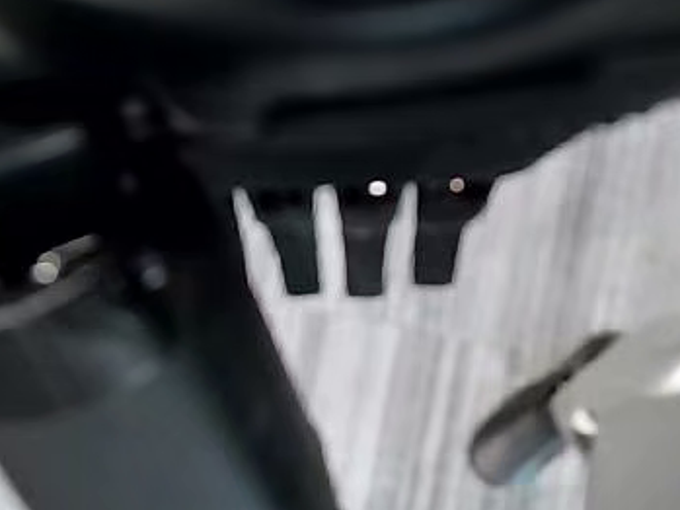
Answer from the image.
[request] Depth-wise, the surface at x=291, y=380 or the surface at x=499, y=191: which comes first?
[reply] The surface at x=291, y=380.
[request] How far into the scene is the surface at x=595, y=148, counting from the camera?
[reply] About 63.4 centimeters.
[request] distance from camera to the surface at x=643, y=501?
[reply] About 20.6 centimeters.
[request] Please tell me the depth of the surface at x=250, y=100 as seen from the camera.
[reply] About 5.8 centimeters.
